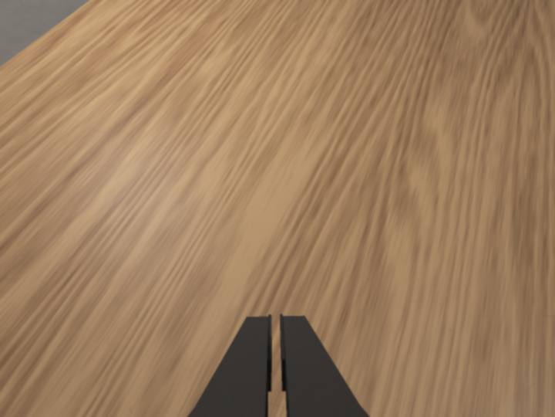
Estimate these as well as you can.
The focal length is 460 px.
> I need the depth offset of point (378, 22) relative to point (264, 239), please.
0.236 m farther.
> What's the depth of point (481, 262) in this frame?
Around 0.429 m.
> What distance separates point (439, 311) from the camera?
Depth: 0.393 m.
